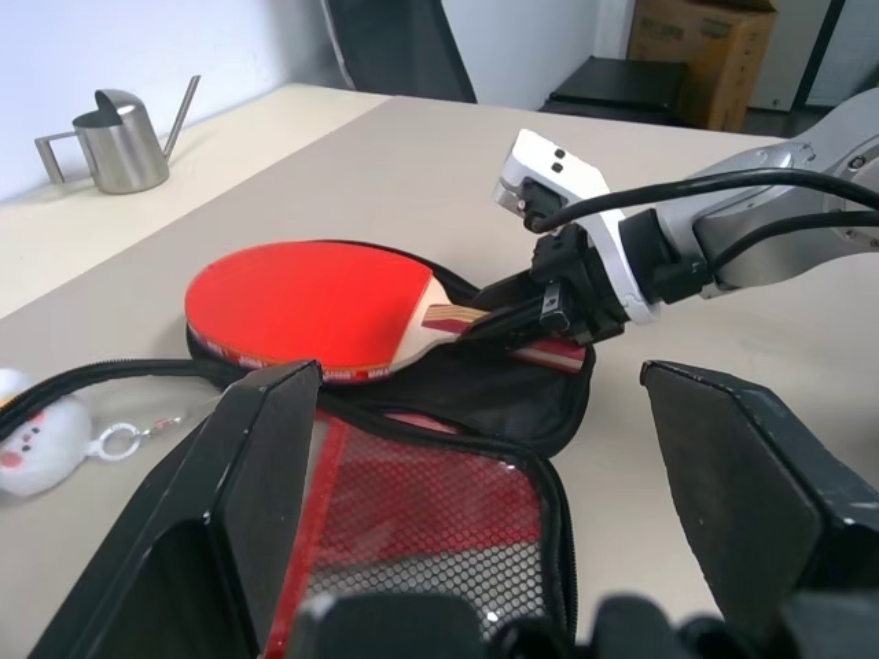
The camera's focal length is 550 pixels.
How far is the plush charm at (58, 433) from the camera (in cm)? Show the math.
Real span ≈ 3.7 cm
Endpoints: (47, 407), (73, 470)
Apparent span = √((73 − 47)² + (470 − 407)²) = 68 px
Depth = focal length × real span / apparent span = 550 × 3.7 / 68 = 29.9 cm
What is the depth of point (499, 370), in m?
0.32
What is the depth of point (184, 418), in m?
0.32
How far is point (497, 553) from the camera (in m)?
0.24
